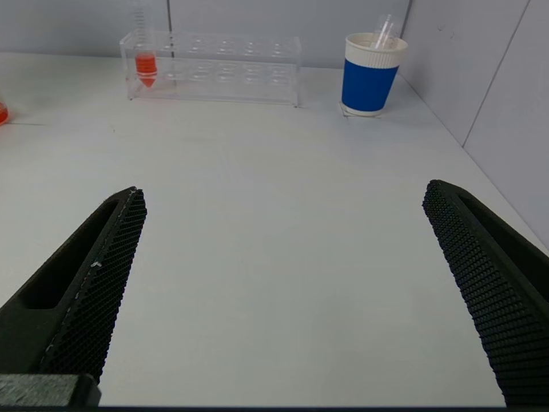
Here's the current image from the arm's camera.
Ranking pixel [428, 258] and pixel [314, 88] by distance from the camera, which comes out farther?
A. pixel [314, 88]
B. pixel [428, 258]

A.

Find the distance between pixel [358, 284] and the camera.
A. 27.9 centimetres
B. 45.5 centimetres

A.

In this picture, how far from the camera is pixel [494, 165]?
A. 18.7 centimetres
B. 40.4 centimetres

B.

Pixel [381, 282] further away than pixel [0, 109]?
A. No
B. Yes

A.

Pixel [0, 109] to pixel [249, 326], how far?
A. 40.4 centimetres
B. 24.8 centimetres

A.

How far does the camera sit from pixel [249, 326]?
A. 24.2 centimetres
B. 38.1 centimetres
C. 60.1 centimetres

A.

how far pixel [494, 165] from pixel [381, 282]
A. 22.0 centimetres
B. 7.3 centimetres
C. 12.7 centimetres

A.

